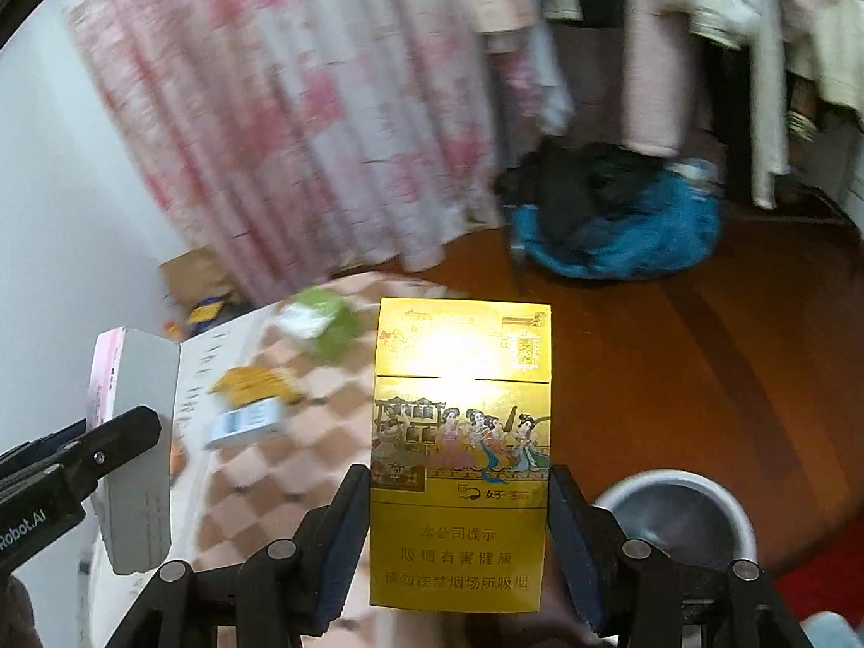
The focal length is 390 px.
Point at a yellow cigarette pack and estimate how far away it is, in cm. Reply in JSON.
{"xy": [461, 450], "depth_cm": 11.1}
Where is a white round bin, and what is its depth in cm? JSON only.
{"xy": [682, 513], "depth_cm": 50.1}
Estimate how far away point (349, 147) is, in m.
0.953
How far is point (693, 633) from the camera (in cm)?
33.5
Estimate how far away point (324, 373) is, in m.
0.466
